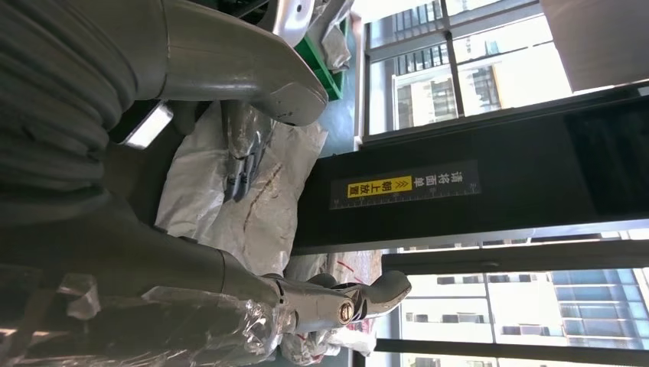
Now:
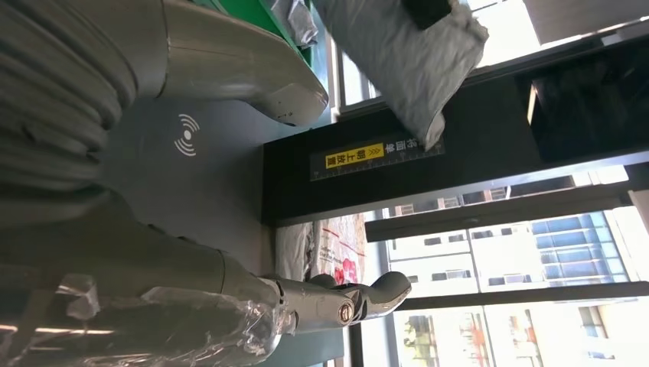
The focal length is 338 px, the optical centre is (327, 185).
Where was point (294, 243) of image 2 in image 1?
[305, 274]
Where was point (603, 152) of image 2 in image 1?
out of view
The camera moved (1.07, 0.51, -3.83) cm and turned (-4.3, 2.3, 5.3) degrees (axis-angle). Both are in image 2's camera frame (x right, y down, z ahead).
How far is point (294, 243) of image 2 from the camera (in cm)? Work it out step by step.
Same point in image 1: (305, 274)
Lens distortion: small
Corrected for the turn = (305, 274) rotated by (4.3, -2.3, -5.3) degrees = (299, 250)
Disparity in y = 250 - 243 = 7 px, too small to triangulate
Depth by eye ≈ 55.4 cm
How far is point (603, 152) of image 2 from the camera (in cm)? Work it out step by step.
Same point in image 1: out of view, so can't triangulate
Depth by eye ≈ 38.6 cm
